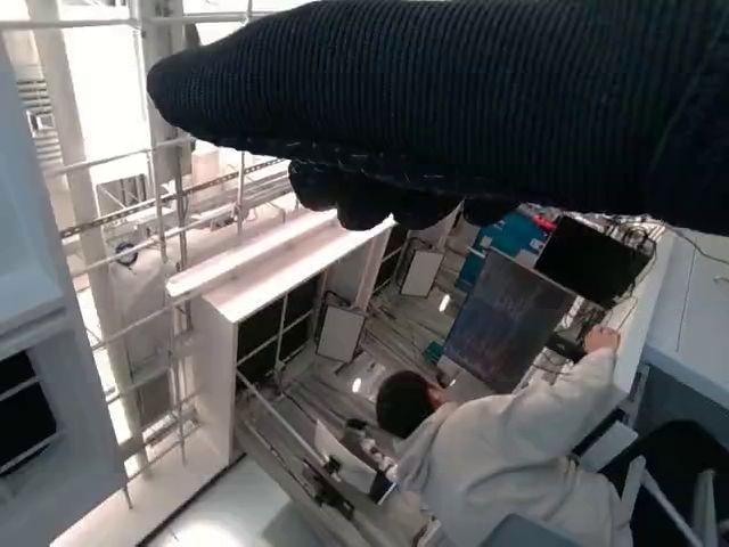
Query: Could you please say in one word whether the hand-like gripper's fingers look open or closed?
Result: Extended
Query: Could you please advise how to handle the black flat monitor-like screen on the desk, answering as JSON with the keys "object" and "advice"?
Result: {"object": "black flat screen", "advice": "Hold it by the edges with both hands, avoid pressing on the display, and check the cables before moving it."}
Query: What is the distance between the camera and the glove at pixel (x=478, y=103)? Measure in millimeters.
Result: 62 millimetres
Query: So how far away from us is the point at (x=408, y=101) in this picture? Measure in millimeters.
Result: 66 millimetres
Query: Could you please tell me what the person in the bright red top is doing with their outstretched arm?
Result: The top is light grey or white; they're reaching toward the desk.
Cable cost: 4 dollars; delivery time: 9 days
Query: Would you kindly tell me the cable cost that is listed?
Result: The listed cable cost is 4 dollars.
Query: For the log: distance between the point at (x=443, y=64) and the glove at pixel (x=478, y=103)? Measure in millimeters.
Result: 7 millimetres
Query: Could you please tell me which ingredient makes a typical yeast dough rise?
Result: Yeast
